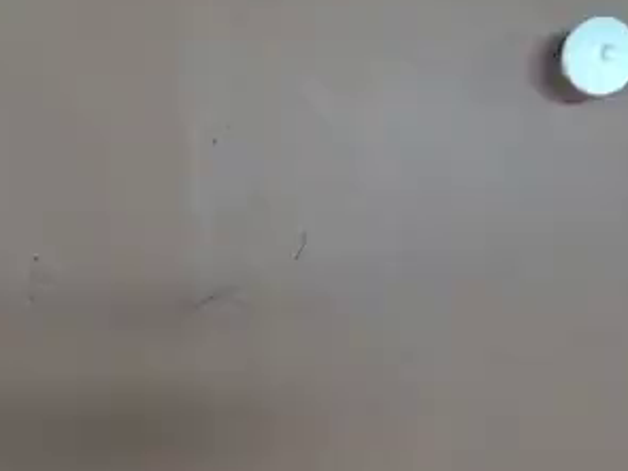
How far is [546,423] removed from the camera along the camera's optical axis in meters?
0.609

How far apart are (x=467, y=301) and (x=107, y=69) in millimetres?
309

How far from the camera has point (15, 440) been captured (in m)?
0.602

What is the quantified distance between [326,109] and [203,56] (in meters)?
0.096

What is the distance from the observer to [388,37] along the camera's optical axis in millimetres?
596

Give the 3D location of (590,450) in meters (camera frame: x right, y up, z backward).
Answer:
(0.205, -0.160, -0.610)

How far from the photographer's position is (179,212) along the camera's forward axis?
0.598 meters

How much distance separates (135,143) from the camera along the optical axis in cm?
59.5

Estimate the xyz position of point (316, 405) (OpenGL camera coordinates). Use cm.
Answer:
(0.1, -12.6, -60.5)

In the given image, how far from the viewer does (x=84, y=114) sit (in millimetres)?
594

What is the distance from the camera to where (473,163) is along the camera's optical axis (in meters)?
0.601

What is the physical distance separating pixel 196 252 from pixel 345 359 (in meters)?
0.134

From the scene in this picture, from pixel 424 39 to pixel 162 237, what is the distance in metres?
0.235

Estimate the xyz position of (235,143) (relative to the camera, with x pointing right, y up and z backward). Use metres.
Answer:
(-0.057, 0.065, -0.597)

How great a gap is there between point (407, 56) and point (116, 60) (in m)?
0.208

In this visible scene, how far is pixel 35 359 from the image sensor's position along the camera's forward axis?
60.0 cm

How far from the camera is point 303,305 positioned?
60.2cm

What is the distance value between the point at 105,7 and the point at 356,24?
0.179m
